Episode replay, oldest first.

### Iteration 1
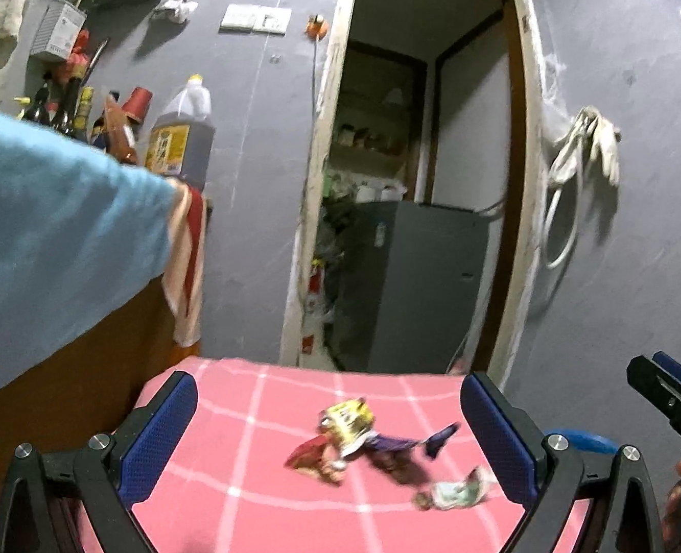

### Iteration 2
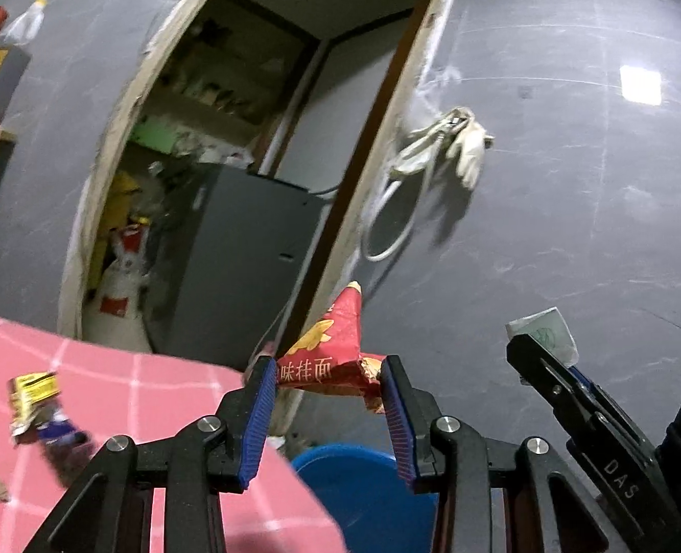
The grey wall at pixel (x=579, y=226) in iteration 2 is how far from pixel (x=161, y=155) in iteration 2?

They're about 1839 millimetres apart.

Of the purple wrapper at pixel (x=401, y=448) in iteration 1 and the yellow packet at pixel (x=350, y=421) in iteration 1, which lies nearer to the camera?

The nearer one is the purple wrapper.

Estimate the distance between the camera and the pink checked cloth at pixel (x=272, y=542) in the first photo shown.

Maybe 155 millimetres.

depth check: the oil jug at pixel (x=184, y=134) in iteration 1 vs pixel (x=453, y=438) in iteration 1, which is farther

That would be the oil jug at pixel (x=184, y=134) in iteration 1.

